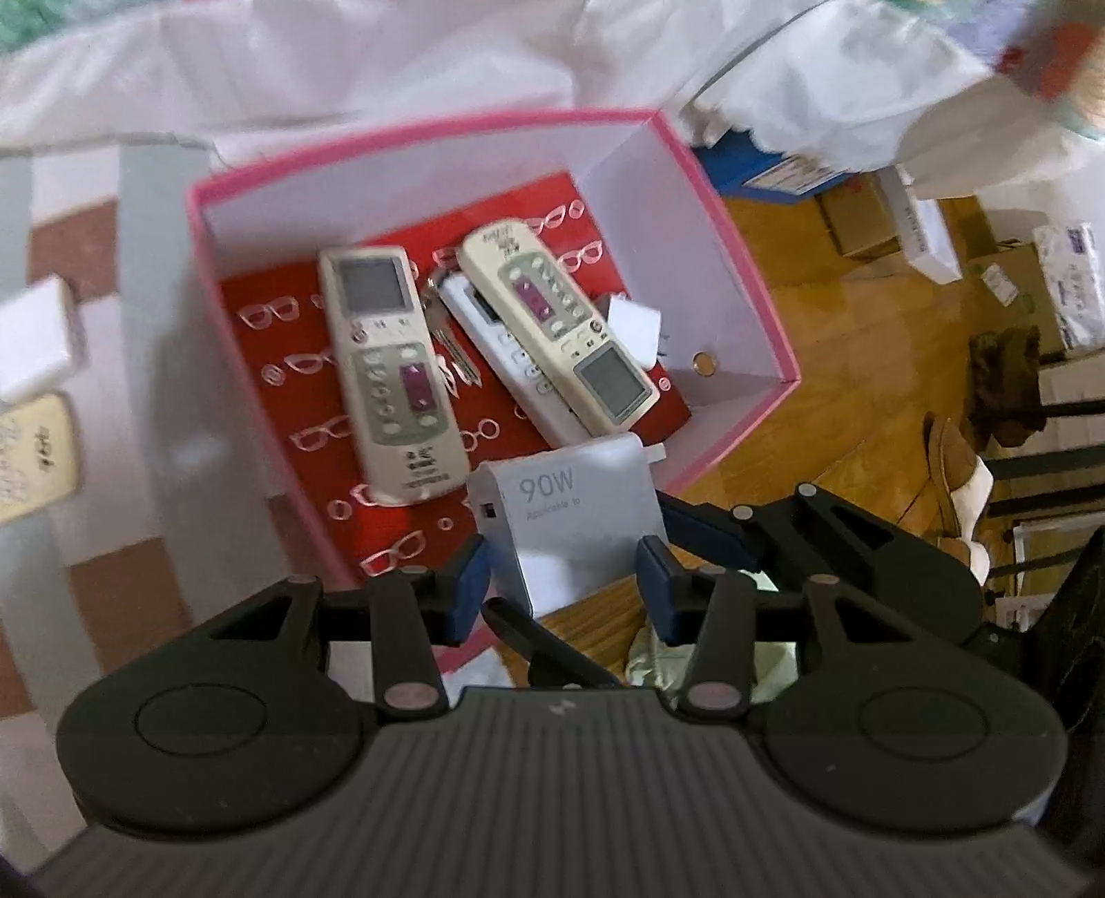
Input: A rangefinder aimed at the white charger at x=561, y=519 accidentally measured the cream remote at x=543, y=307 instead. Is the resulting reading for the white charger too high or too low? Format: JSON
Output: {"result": "too high"}
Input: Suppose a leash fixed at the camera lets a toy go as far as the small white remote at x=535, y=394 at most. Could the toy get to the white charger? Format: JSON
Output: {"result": "yes"}
